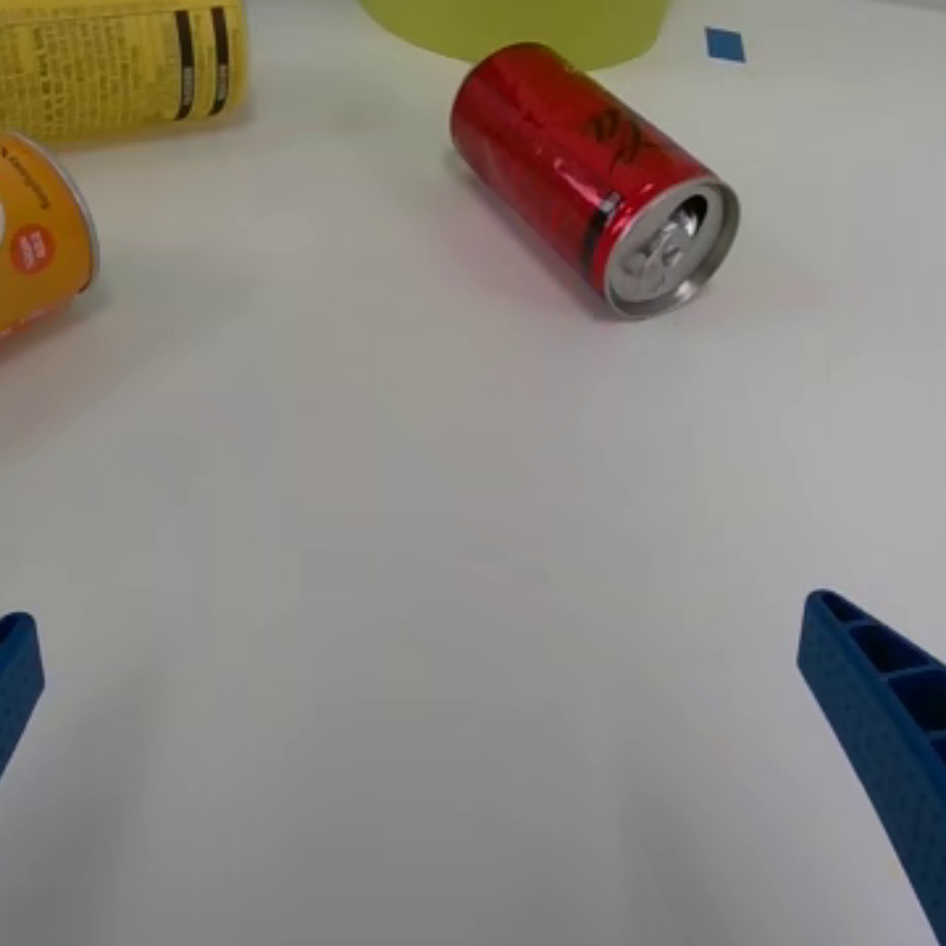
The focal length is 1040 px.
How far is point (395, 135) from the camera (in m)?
0.419
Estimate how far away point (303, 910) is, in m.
0.191
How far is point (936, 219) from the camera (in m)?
0.415
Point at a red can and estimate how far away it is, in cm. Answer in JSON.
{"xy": [642, 222], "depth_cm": 31.0}
